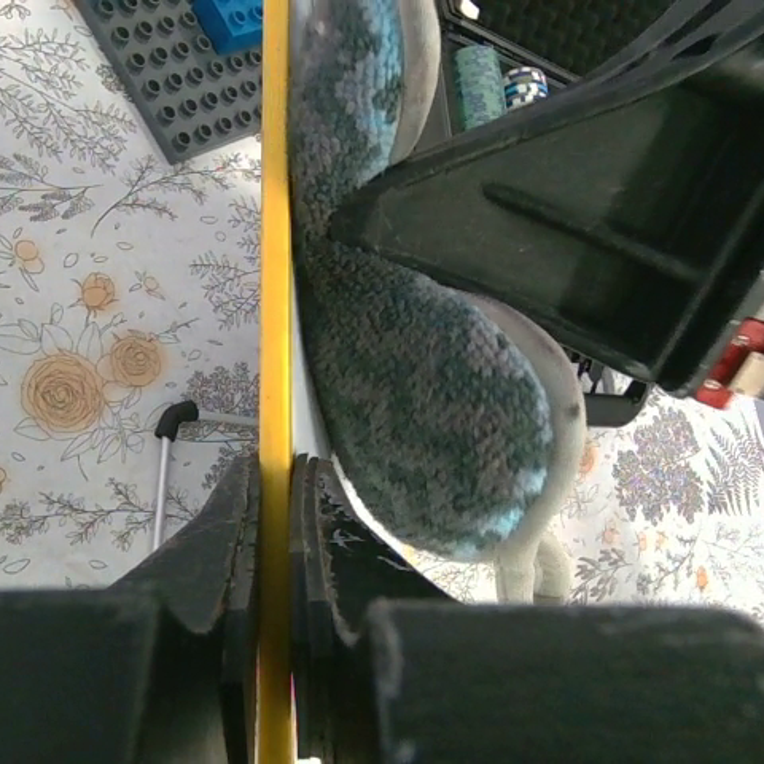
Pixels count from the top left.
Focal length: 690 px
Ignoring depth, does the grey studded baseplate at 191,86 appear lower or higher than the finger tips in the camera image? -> higher
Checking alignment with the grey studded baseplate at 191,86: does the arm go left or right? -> left
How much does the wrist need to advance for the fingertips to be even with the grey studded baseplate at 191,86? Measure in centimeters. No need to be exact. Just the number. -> 30
